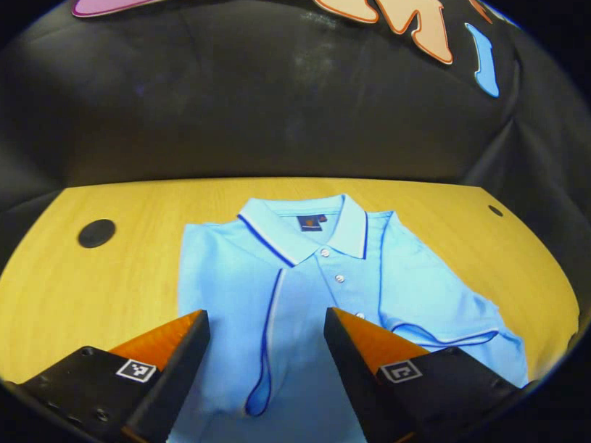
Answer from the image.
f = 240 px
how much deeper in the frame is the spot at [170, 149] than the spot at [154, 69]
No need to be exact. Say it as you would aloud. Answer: nine centimetres
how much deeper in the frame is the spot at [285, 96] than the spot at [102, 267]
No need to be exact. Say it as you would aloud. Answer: eleven centimetres
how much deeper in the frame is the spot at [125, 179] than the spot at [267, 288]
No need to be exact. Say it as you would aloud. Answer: nine centimetres
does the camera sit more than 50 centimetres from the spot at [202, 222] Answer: nope
